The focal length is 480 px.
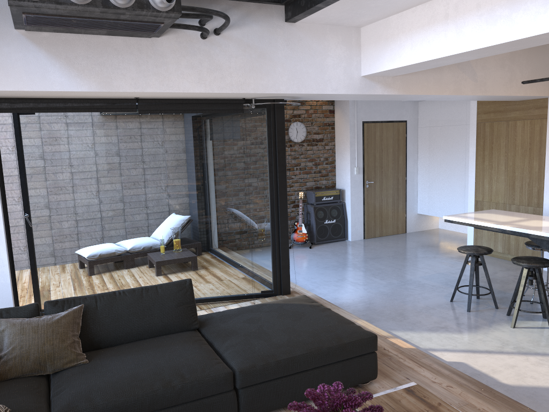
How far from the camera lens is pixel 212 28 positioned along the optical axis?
390 centimetres

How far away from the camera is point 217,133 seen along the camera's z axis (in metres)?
4.78

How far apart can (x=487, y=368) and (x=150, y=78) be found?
11.5 ft

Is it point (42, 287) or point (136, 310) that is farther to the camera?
point (42, 287)

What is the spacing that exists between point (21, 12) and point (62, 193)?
6.80 ft

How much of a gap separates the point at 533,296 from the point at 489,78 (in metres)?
2.45

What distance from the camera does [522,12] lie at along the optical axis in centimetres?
302

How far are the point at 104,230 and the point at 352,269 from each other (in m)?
3.50

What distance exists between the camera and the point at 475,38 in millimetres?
3367

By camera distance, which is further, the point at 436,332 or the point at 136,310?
the point at 436,332

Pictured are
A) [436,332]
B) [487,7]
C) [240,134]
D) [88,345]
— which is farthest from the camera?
[240,134]

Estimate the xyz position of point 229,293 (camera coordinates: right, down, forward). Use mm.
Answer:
(-474, 845, 5033)

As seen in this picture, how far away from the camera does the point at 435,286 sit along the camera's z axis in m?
5.82

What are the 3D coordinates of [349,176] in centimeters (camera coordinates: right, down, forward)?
(134, -65, 844)

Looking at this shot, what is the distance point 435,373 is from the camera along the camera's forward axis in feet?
10.8

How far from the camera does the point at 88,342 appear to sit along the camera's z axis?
2.99 m

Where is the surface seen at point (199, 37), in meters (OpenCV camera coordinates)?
(-0.61, -1.43, 3.87)

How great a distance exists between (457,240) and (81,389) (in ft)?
23.7

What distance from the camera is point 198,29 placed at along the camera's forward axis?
362cm

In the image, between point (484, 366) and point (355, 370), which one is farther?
point (484, 366)

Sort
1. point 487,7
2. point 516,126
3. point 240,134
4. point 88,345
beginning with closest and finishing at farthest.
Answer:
point 88,345 → point 487,7 → point 240,134 → point 516,126

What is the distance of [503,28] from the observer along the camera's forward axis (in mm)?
3157

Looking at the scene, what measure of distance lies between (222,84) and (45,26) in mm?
1374
